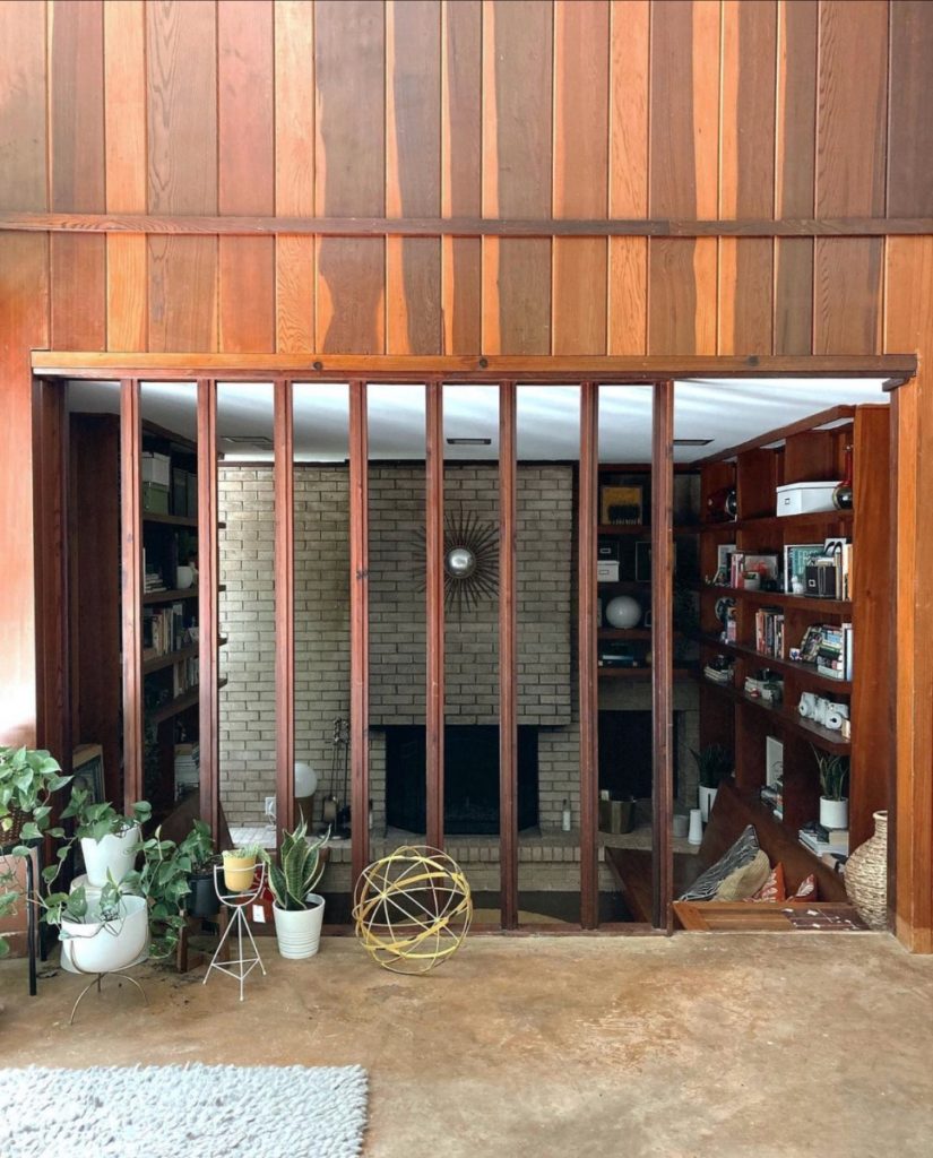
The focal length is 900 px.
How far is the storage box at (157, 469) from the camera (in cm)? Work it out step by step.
Edges: (156, 452), (156, 485)
Actual span ≈ 15.8 cm
Span in pixels = 485 - 452 = 33 px
Distance from the camera = focal length × actual span / span in pixels = 900 × 15.8 / 33 = 430.9 cm
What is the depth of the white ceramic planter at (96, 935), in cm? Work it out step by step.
Edges: (59, 932), (149, 932)
Actual span ≈ 24.7 cm
Span in pixels = 149 - 59 = 90 px
Distance from the camera = focal length × actual span / span in pixels = 900 × 24.7 / 90 = 247.0 cm
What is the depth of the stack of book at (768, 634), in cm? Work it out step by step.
Edges: (770, 609), (770, 658)
Actual span ≈ 26.8 cm
Span in pixels = 658 - 609 = 49 px
Distance from the camera = focal length × actual span / span in pixels = 900 × 26.8 / 49 = 492.2 cm
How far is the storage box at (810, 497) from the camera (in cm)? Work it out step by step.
Edges: (775, 500), (836, 494)
Actual span ≈ 28.5 cm
Span in pixels = √((836 - 775)² + (500 - 494)²) = 61 px
Distance from the camera = focal length × actual span / span in pixels = 900 × 28.5 / 61 = 420.5 cm
